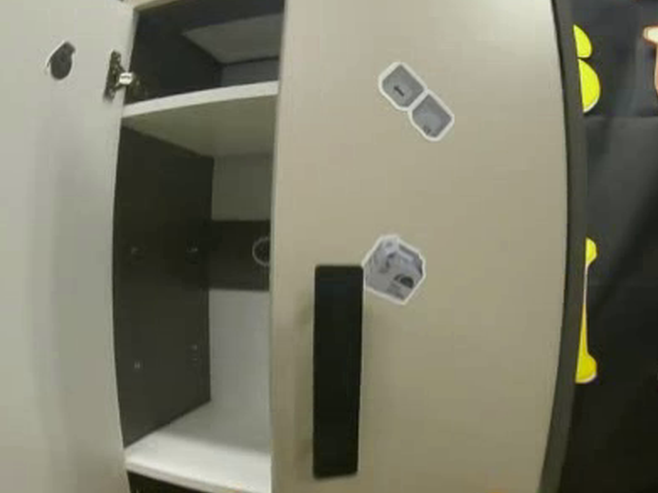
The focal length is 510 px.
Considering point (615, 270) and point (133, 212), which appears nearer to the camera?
point (133, 212)

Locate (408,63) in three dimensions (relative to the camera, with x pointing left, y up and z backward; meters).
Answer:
(-0.061, 0.171, -0.383)

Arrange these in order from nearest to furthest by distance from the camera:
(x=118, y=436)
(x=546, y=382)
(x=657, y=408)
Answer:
(x=546, y=382) → (x=118, y=436) → (x=657, y=408)

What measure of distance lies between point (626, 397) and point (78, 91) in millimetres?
1058

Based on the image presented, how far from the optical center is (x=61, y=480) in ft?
1.438

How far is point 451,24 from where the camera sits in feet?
1.301

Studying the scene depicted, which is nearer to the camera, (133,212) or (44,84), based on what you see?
(44,84)

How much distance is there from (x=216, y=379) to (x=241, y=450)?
0.249 metres

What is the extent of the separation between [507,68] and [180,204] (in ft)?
1.621

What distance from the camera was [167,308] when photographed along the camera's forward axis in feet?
2.264

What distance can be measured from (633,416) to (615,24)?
3.107ft

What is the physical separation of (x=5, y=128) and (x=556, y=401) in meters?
0.577

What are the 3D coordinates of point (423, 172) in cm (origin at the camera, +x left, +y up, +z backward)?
(-7.0, 6.6, -38.2)

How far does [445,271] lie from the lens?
1.260ft

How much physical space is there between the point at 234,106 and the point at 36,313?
32.3 cm

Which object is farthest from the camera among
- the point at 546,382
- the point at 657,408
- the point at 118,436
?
the point at 657,408

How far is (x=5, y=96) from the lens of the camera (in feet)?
1.232

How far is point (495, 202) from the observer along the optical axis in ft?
1.315

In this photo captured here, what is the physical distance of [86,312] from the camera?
0.519 meters

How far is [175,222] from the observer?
70.8 centimetres

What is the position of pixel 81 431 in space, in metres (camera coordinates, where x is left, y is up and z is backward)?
(0.284, -0.222, -0.487)

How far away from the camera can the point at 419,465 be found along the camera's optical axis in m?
0.364
